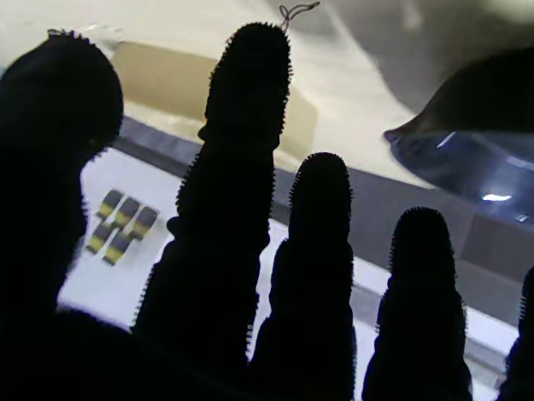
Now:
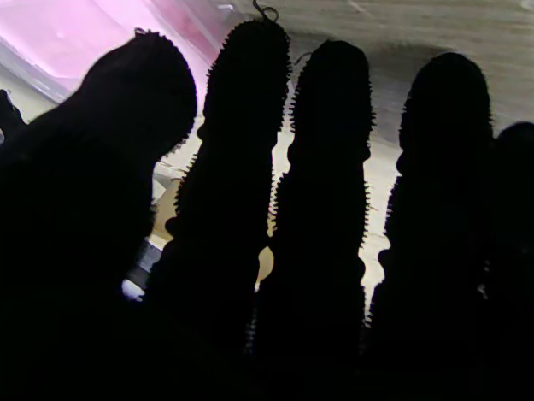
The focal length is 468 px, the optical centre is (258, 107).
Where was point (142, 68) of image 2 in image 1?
on the gripper
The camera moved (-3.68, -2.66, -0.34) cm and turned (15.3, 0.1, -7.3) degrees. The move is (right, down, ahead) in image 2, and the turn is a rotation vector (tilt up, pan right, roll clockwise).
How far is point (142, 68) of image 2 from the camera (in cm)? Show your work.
Same point in image 1: it moves with the camera, so can't triangulate
Depth by eye ≈ 7.6 cm
